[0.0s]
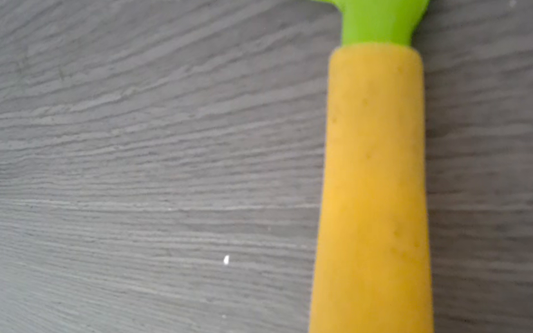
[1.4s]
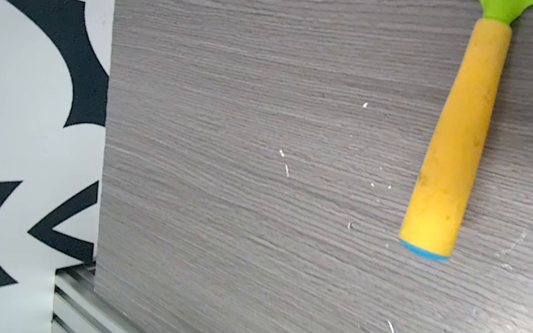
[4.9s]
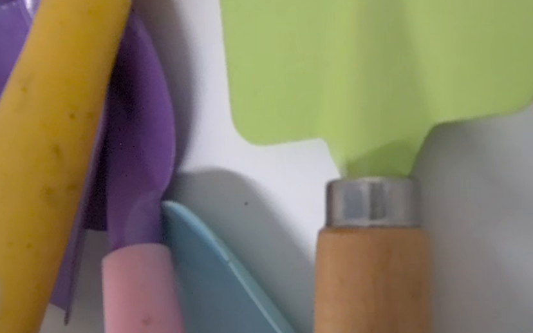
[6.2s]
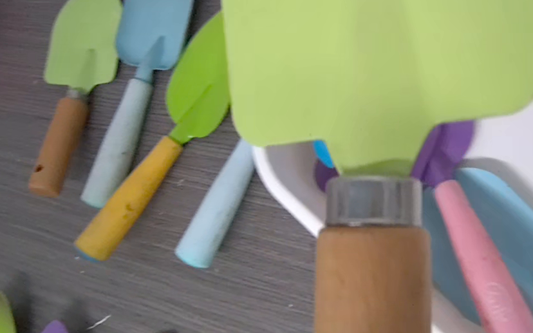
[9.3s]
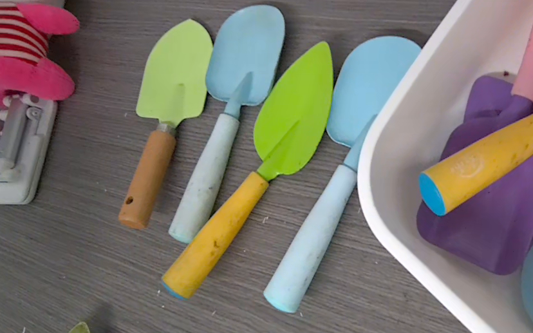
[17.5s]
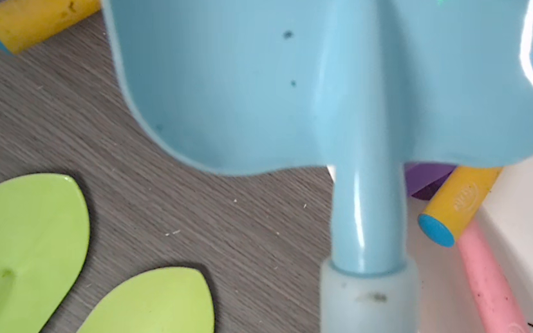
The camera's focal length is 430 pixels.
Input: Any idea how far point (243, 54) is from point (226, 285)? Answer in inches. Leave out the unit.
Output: 8.9
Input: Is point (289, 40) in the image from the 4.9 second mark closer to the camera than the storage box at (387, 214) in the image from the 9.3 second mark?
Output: Yep.
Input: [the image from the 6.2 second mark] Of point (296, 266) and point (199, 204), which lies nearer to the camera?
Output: point (296, 266)
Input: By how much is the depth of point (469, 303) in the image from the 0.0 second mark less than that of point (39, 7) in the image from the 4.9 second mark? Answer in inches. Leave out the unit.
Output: 2.2
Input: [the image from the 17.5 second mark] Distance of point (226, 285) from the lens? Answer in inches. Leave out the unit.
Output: 11.1
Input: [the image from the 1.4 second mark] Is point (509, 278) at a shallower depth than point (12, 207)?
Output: Yep.
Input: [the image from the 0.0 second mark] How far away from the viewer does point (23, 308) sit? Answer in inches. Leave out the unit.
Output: 11.2
